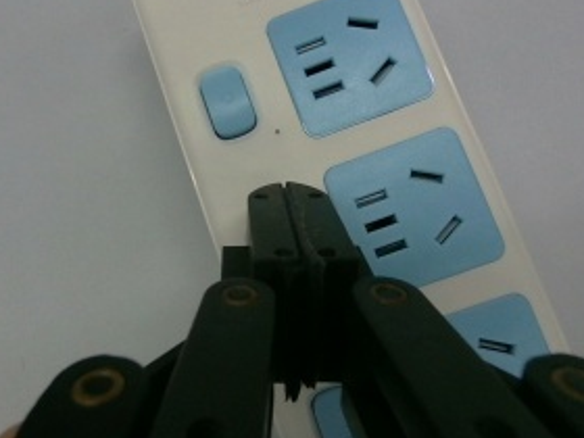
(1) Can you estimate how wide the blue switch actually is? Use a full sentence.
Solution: The estimated width of the blue switch is 1.2 centimetres.
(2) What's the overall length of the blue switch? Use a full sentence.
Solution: The estimated length of the blue switch is 1.9 centimetres.
